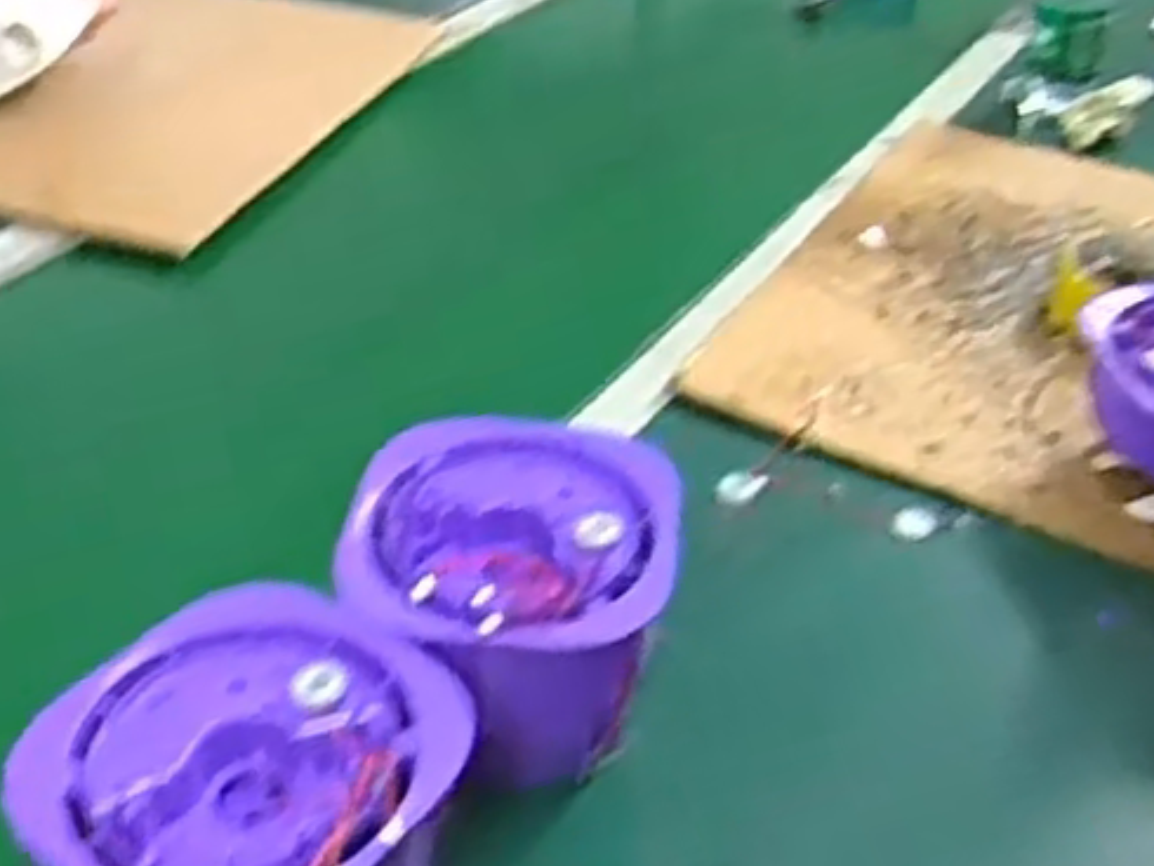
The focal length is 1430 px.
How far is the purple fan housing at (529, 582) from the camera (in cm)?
63.5
